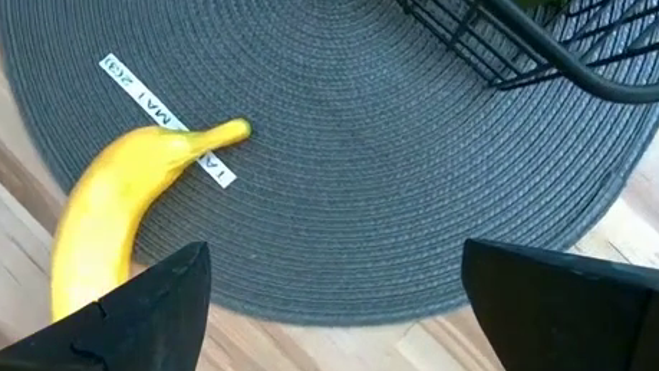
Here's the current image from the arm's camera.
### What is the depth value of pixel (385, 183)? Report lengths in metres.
0.246 m

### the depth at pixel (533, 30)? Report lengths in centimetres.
12.1 cm

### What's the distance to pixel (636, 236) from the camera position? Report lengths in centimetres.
24.9 cm

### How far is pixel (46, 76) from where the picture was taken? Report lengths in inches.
9.6 in

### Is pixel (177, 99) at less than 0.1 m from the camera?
nope

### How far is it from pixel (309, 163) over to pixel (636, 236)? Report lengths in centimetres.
17.2 cm

